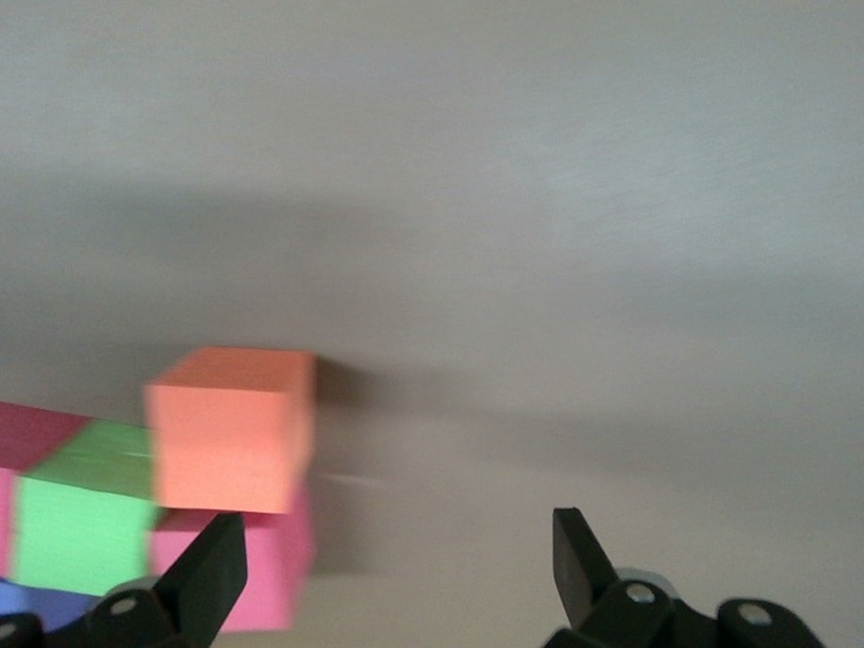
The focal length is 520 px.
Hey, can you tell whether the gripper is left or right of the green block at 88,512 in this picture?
Right
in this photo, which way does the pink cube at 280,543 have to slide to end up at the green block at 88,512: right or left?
Left
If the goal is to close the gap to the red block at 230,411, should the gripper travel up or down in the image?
Up
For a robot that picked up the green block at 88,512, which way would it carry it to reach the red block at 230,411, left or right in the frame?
Right
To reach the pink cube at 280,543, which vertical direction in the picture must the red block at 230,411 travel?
Down
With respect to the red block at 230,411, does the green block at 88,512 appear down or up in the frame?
Down
